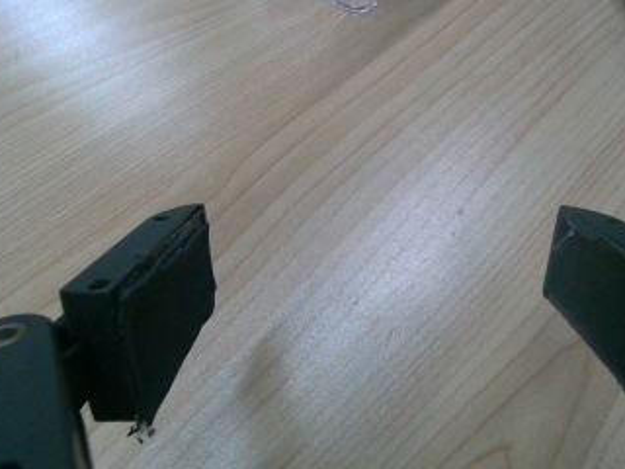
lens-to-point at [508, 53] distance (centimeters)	18.2
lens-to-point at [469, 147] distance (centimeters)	15.8
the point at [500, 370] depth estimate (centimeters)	11.7
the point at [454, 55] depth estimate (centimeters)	18.5
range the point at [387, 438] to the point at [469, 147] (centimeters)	10.7
